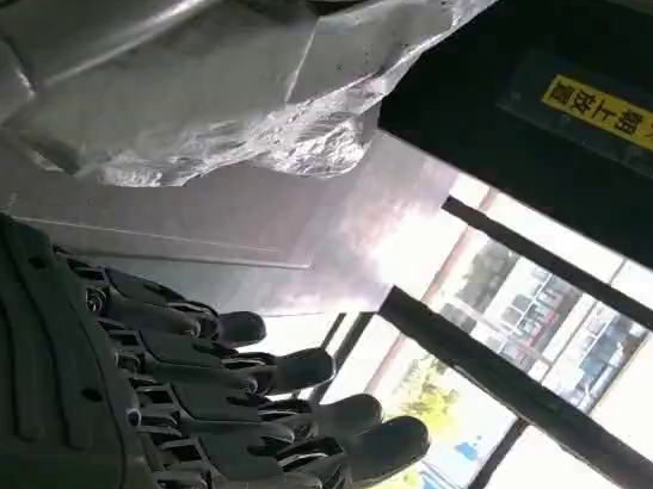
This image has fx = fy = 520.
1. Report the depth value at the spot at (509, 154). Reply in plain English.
429 millimetres.
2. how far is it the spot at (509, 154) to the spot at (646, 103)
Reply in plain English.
About 102 millimetres apart.
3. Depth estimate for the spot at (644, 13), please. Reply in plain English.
Estimated at 392 millimetres.
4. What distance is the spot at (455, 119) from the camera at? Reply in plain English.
449 millimetres from the camera.
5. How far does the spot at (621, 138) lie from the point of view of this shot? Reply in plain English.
Roughly 393 millimetres from the viewpoint.
